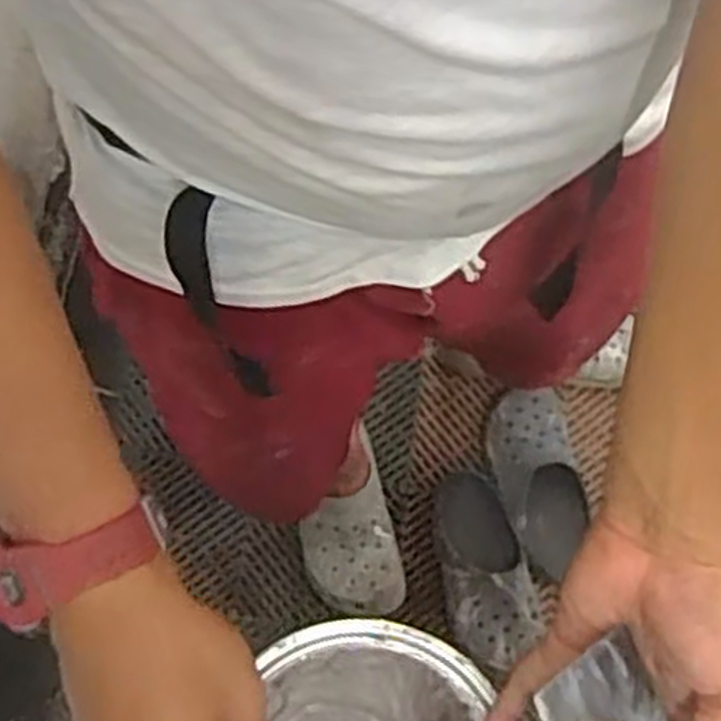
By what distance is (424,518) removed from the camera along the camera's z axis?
1.364 m

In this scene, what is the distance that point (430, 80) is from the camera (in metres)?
0.367

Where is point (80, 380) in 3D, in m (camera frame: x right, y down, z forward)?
(-0.107, 0.008, 0.398)

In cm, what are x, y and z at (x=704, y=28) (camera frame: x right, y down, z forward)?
(11.3, -10.8, 35.1)

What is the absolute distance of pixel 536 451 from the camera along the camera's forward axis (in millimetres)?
1355

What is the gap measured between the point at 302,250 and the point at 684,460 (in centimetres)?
22.1

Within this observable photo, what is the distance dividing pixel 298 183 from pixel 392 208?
0.041m

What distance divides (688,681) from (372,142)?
10.72 inches

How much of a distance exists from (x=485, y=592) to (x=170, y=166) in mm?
920

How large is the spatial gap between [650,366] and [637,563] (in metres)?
0.095

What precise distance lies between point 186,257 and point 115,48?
0.139 metres

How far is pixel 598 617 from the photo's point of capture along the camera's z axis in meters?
0.474

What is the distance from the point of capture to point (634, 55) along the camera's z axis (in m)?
0.405

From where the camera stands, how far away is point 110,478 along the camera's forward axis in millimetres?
400

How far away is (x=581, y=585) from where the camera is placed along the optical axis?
0.471 m

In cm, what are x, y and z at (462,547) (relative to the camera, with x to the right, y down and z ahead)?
(12.9, 23.9, 131.3)

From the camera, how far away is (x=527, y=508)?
4.334ft

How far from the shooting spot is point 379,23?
338 millimetres
